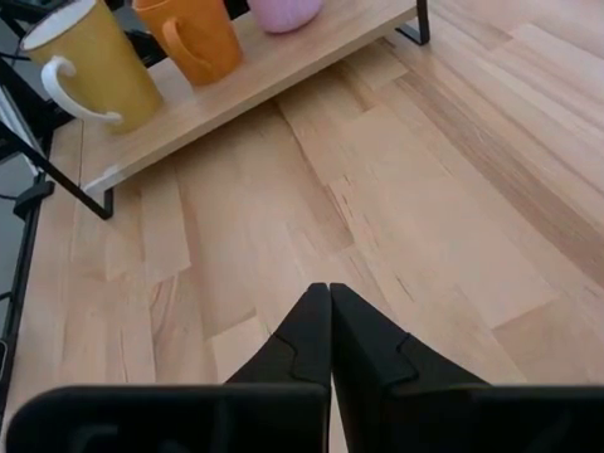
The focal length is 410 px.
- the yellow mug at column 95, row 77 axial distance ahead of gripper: 339 mm
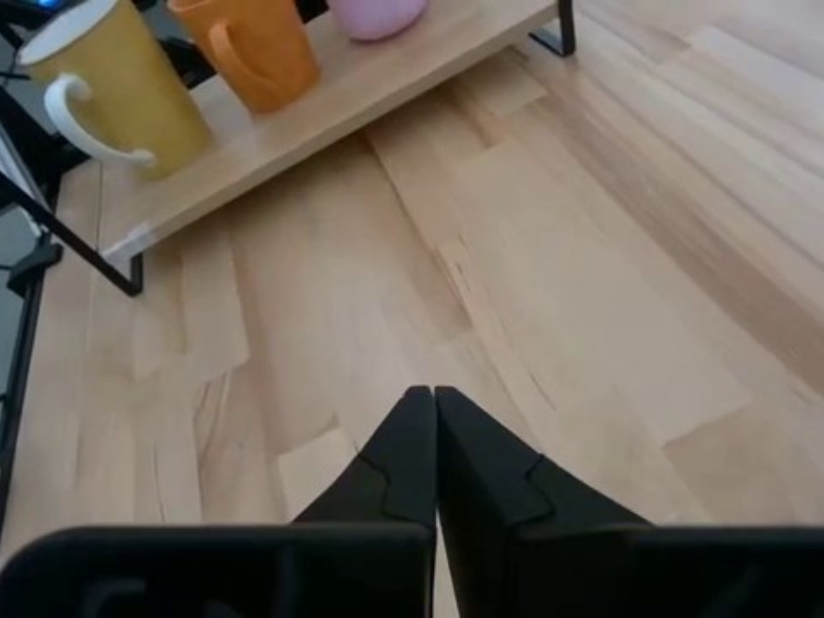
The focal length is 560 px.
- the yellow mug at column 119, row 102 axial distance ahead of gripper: 339 mm
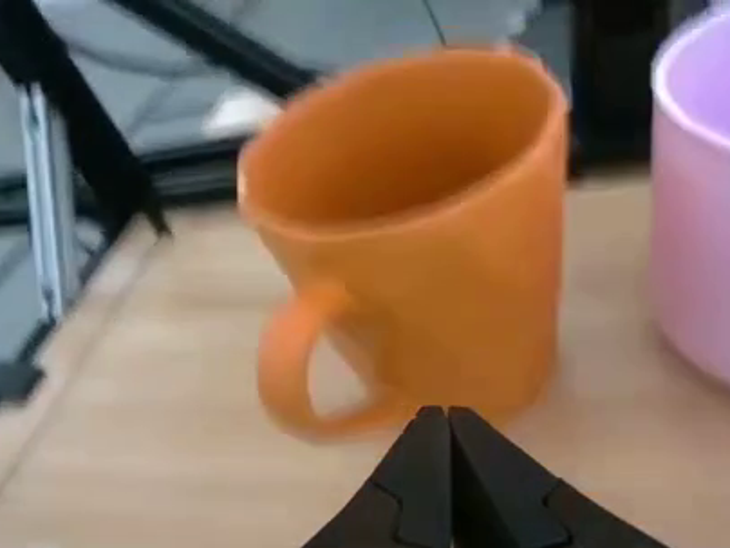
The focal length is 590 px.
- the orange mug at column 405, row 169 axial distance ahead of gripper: 93 mm
